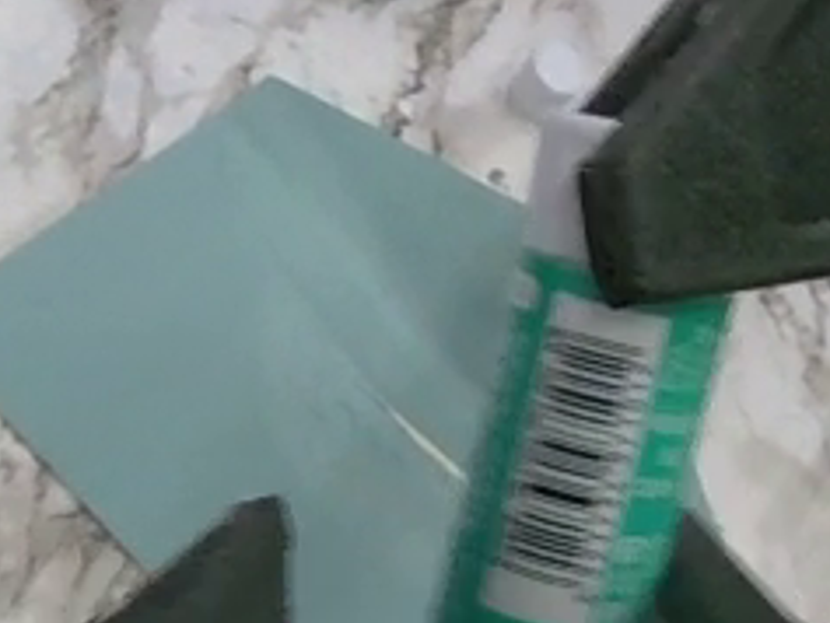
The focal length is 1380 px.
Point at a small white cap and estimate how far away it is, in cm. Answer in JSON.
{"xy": [558, 75], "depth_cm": 45.4}
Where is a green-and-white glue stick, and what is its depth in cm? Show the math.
Location: (579, 467)
Edge pixels: (465, 519), (667, 563)
Size in pixels = √((667 - 465)² + (563 - 519)²) = 207 px
Actual size ≈ 1.8 cm
Depth = focal length · actual size / size in pixels = 1380 · 1.8 / 207 = 12.0 cm
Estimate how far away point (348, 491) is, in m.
0.392
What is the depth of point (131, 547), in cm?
36.3
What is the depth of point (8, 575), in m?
0.349
